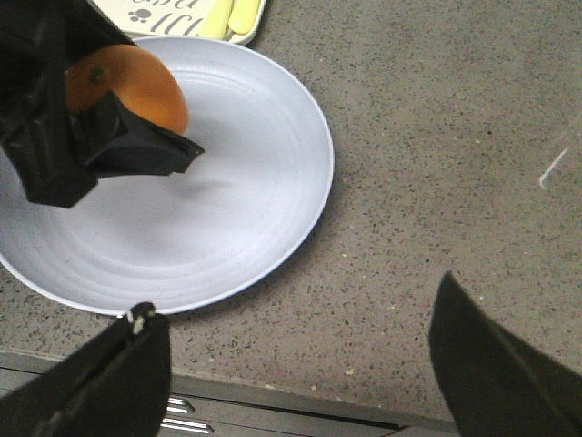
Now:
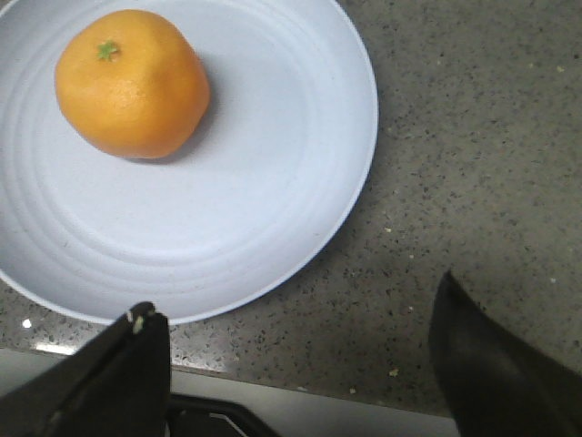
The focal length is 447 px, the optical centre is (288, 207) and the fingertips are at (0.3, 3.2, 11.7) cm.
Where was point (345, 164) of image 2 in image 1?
[308, 200]
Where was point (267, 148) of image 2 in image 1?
[245, 190]
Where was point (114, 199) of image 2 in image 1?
[112, 225]
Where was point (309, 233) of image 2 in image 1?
[278, 251]
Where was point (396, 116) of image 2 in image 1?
[350, 171]
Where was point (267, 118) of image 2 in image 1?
[246, 168]
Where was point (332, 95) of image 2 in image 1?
[299, 151]
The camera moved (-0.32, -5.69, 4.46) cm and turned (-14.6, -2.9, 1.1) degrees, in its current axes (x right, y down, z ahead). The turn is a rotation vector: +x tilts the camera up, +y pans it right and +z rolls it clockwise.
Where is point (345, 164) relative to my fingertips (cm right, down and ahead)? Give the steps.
Match in image 1: (308, 200)
Lens distortion: small
Corrected for the turn = (308, 200) rotated by (14.6, 2.9, -1.1) degrees = (331, 82)
Parallax in y = 82 − 164 = -82 px
Pixels from centre = 82 − 207 = -125 px
Depth = (focal length × move down − pixels from centre × move ahead) ÷ parallax = (447 × (-5.69) − (-125) × 4.46) ÷ (-82) = (-2543.43 − (-557.5)) ÷ (-82) = -1985.93 ÷ (-82) = 24.2 cm
Right of the camera = (x − centre x) × depth ÷ focal length = (345 − 288) × 24.2 ÷ 447 = 3.1 cm
Down from the camera = (y − centre y) × depth ÷ focal length = (164 − 207) × 24.2 ÷ 447 = -2.3 cm
Offset = (right, down, depth) − fingertips = (3.1, -2.3, 24.2) − (0.3, 3.2, 11.7) = (2.8, -5.5, 12.5) cm
Would the fingertips close on that exact spot? no
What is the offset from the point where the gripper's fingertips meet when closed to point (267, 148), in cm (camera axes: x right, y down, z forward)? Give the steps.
Match in image 1: (245, 190)
Lens distortion: small
Corrected for the turn = (245, 190) rotated by (14.6, 2.9, -1.1) degrees = (265, 73)
Parallax in y = 73 − 148 = -75 px
Pixels from centre = 73 − 207 = -134 px
Depth = (focal length × move down − pixels from centre × move ahead) ÷ parallax = (447 × (-5.69) − (-134) × 4.46) ÷ (-75) = (-2543.43 − (-597.64)) ÷ (-75) = -1945.79 ÷ (-75) = 25.9 cm
Right of the camera = (x − centre x) × depth ÷ focal length = (267 − 288) × 25.9 ÷ 447 = -1.2 cm
Down from the camera = (y − centre y) × depth ÷ focal length = (148 − 207) × 25.9 ÷ 447 = -3.4 cm
Offset = (right, down, depth) − fingertips = (-1.2, -3.4, 25.9) − (0.3, 3.2, 11.7) = (-1.5, -6.6, 14.2) cm
Would the fingertips close on that exact spot? no
